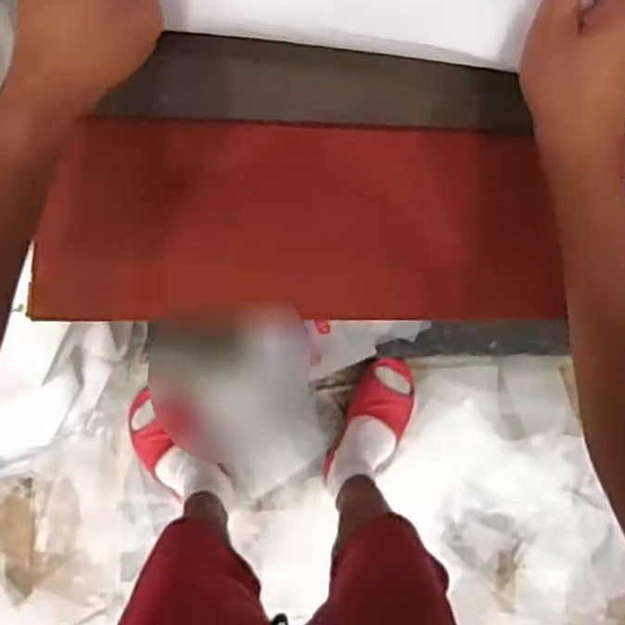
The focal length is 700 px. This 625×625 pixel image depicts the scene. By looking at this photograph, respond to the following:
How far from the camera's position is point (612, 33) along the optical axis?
14.86 inches

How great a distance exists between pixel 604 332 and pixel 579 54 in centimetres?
16.3

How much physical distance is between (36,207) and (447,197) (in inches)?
10.22

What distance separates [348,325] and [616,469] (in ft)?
1.52

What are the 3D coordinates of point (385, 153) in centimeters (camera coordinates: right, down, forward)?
(5.1, -11.3, 48.1)

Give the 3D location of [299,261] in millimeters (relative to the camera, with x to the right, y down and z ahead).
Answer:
(-9, -40, 516)

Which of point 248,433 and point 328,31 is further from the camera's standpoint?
point 248,433

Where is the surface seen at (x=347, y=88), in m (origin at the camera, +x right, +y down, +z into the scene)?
(0.024, -0.154, 0.463)

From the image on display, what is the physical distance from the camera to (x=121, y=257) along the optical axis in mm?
490

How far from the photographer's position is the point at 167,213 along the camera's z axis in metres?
0.49

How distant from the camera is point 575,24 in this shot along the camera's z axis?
15.03 inches

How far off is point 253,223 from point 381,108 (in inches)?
4.82

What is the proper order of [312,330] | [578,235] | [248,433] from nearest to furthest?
1. [578,235]
2. [312,330]
3. [248,433]

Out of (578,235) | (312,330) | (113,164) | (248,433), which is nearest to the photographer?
(578,235)

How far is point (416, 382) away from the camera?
138.5 cm

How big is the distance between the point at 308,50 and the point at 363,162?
0.284 ft

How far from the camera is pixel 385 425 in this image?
1.37 meters

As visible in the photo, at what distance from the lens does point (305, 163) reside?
0.49 meters

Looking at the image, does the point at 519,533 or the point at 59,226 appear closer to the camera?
the point at 59,226

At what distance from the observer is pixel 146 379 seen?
1391 mm

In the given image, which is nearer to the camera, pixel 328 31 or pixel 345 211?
pixel 328 31

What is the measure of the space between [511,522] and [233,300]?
1064 mm

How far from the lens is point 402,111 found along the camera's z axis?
0.47 m
